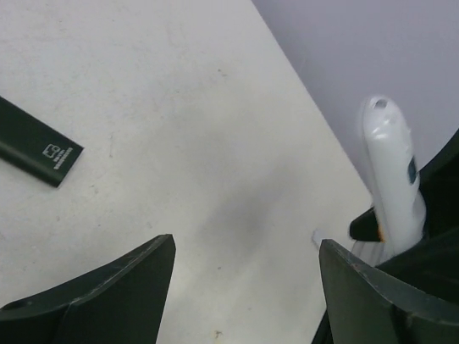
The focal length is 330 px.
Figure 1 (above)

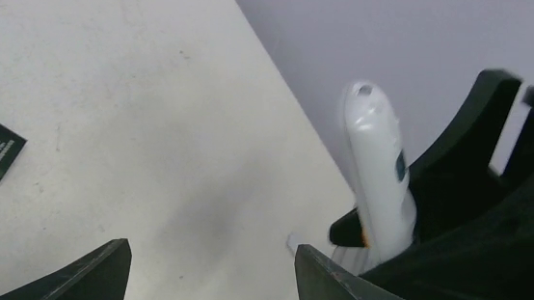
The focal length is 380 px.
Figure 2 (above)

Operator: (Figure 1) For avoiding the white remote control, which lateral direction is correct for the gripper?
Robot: left
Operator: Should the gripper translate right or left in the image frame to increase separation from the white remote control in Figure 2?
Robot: left
